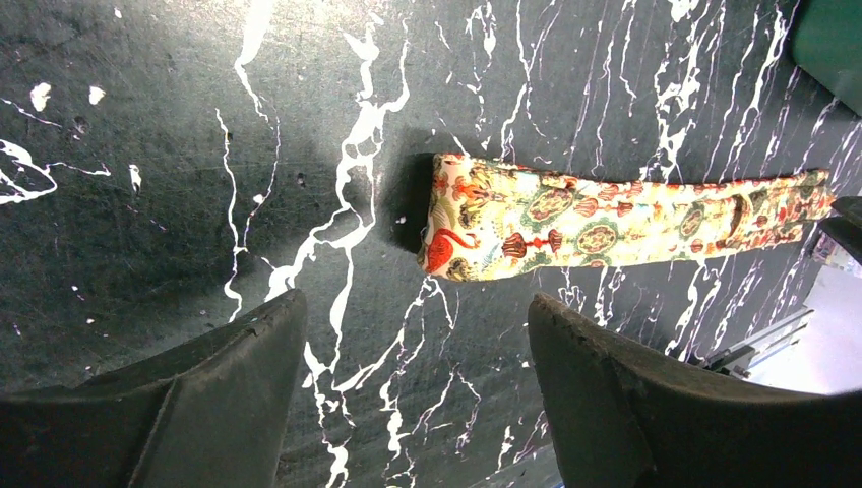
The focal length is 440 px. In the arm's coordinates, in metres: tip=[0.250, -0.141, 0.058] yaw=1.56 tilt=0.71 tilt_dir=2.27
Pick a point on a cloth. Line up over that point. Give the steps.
Cloth: pixel (518, 219)
Going straight down, the gripper lands at: (357, 251)
Error right in the picture: about 0.055 m
Error up in the picture: about 0.015 m
Picture right, in the arm's axes = (cos(yaw), sin(yaw)) = (cos(1.56), sin(1.56)) = (0.011, 1.000)
Picture up, in the arm's axes = (-sin(yaw), cos(yaw)) = (-1.000, 0.011)
Move = error right * picture right + error up * picture up = 0.055 * (0.011, 1.000) + 0.015 * (-1.000, 0.011) = (-0.014, 0.055) m
Target = tip + move = (0.250, -0.141) + (-0.014, 0.055) = (0.236, -0.086) m
Length of the move = sqrt((-0.014)^2 + 0.055^2) = 0.057 m
Lined up to begin with (within 0.02 m)? 0.057 >= 0.02, so no
